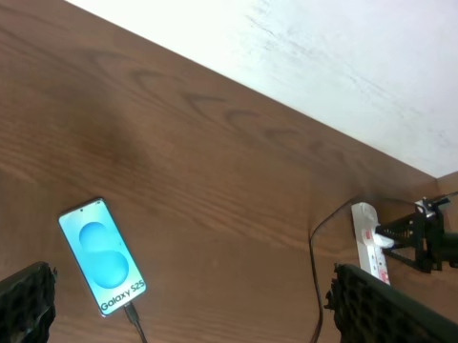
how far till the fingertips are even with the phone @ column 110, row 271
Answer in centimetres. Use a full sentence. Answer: Ignoring sideways offset, the phone @ column 110, row 271 is ahead of the fingertips along the gripper's pointing direction by 24.6 cm.
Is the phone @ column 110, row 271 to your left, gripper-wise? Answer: Yes
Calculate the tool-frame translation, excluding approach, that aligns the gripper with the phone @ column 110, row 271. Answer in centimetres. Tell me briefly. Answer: Move 11.1 cm left and 23.3 cm down.
